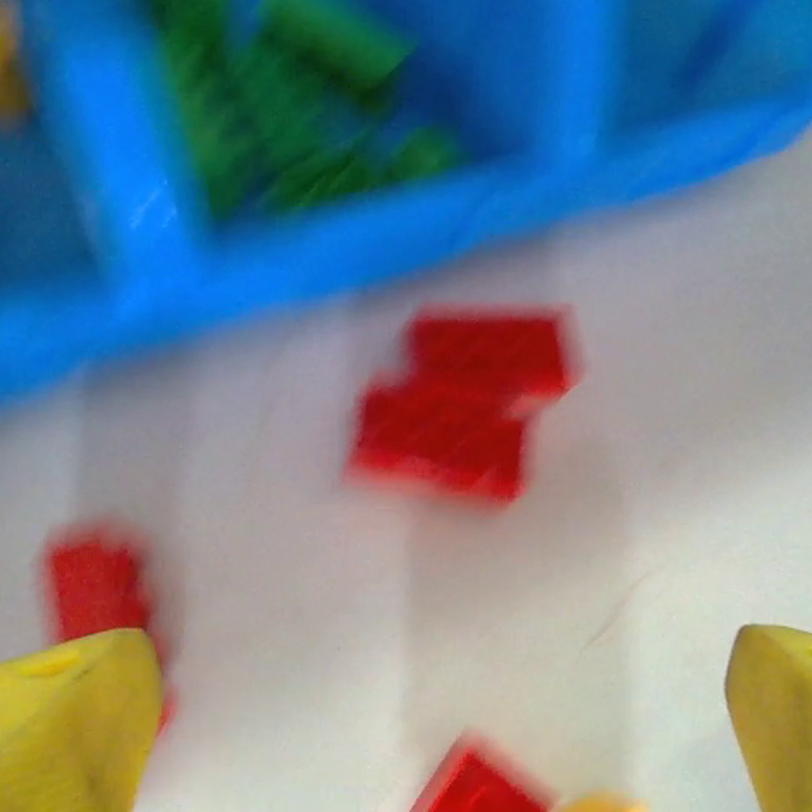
Operator: On which side of the gripper's jaws does the small red lego near (504, 353) appear in the photo, left or right?
Robot: right
Operator: Would 33 centimetres of travel straight ahead put the fingertips short of the small red lego near (504, 353)? Reply YES or NO.
Robot: NO
